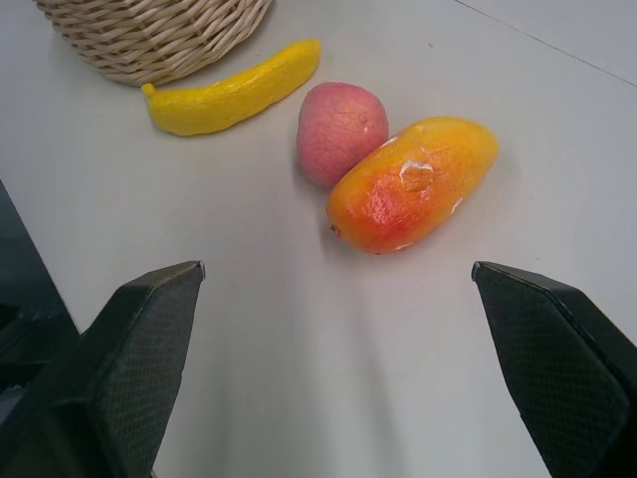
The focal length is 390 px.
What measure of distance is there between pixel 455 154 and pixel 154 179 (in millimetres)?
213

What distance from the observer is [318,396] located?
0.20 m

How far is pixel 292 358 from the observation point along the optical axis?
8.48 inches

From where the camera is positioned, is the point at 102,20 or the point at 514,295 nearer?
the point at 514,295

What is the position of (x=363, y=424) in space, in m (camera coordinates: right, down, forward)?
(0.025, 0.093, 0.196)

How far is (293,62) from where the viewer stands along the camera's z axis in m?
0.29

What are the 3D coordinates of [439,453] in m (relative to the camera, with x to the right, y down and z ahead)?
(0.060, 0.102, 0.184)

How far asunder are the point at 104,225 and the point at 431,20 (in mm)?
314

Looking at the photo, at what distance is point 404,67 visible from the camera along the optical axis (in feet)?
1.02

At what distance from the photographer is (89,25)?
0.923 feet

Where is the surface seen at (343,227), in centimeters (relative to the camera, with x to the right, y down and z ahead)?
(1.6, -0.5, 20.2)

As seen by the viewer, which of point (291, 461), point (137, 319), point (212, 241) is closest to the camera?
point (137, 319)

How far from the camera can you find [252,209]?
26.8 cm

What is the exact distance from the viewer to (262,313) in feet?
0.76

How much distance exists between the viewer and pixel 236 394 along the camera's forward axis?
209mm

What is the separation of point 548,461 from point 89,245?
28.7 cm

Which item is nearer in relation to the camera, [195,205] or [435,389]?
[435,389]

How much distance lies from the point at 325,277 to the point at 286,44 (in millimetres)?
221

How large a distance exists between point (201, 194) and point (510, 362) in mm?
238

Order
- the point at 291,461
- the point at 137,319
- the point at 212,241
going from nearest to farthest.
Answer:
1. the point at 137,319
2. the point at 291,461
3. the point at 212,241

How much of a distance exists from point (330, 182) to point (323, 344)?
0.09 m

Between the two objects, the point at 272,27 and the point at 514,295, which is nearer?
the point at 514,295

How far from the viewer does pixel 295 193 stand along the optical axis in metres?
0.27
